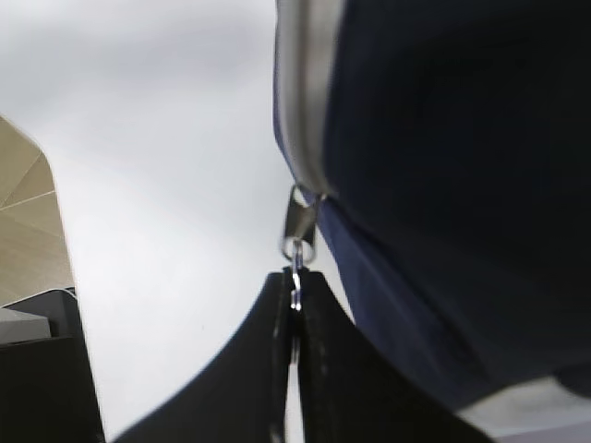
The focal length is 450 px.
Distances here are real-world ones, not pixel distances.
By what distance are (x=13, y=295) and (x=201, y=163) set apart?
107.6 cm

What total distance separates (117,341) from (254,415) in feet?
0.52

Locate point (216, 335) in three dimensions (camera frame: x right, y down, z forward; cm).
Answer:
(-3.5, 5.7, 19.9)

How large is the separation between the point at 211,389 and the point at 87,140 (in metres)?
0.21

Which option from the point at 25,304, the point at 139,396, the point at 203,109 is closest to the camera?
the point at 139,396

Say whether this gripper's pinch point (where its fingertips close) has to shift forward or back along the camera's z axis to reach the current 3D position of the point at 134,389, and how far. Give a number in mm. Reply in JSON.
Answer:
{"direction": "forward", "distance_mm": 70}

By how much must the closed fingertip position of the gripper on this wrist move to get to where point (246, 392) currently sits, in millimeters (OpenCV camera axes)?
(-6, 2, -54)

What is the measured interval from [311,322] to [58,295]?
991mm

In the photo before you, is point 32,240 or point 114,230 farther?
point 32,240

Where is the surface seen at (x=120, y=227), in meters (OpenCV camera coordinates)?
(-0.086, 0.011, 0.220)

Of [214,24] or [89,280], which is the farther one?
[214,24]

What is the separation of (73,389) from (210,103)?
27.89 inches

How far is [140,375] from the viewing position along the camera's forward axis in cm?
19.3

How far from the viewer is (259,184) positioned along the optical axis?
22.7 cm

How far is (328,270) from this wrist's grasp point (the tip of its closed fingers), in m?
0.08

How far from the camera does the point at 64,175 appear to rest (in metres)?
0.23

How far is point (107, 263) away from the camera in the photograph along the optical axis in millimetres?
213

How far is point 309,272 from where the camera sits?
114 mm

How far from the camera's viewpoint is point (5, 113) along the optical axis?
0.25 m

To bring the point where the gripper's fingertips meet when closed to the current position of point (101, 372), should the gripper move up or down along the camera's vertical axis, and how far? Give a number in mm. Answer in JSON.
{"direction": "down", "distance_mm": 46}

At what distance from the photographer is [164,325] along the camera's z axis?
20.1cm

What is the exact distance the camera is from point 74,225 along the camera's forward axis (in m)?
0.22

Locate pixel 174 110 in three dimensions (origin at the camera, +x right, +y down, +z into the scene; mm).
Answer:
(-67, -51, 247)

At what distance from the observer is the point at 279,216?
0.22 meters

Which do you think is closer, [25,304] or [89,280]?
[89,280]

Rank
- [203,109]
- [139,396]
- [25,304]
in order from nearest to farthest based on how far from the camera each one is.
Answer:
1. [139,396]
2. [203,109]
3. [25,304]

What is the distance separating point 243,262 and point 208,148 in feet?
0.21
